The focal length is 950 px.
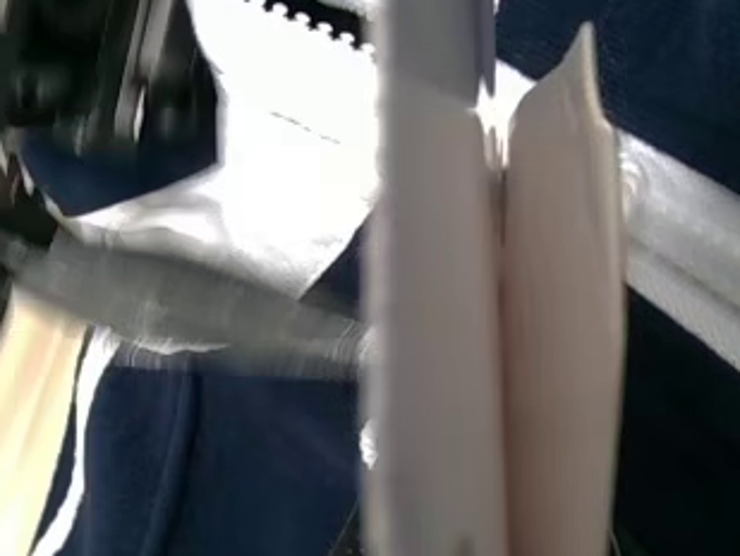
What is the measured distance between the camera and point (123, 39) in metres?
0.157

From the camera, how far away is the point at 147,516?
140 mm

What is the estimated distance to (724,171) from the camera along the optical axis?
104mm

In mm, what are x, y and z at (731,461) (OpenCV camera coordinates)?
(38, 19, 98)

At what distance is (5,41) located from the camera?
14.3 centimetres

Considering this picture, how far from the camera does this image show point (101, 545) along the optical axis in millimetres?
142

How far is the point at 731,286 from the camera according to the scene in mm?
100

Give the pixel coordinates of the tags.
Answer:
[494, 523]

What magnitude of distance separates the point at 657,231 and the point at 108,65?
0.094 m

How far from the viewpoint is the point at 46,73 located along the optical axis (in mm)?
152

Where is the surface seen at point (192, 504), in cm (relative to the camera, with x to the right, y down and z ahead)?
(-2.6, 3.3, 13.7)

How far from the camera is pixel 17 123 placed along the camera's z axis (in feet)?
0.499
